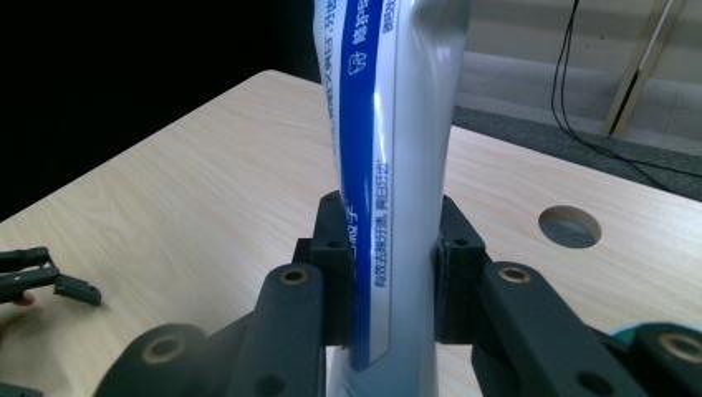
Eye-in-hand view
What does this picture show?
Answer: A black gripper holds a white and blue tube with Chinese writing on it above a light wooden table, with part of another black gripper visible at the left.
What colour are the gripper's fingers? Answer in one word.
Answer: Black
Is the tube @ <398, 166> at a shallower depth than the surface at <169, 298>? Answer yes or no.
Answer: Yes.
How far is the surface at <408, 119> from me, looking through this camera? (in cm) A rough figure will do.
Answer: 8 cm.
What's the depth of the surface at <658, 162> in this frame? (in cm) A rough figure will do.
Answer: 117 cm.
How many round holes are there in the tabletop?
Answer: There is one round hole in the tabletop.
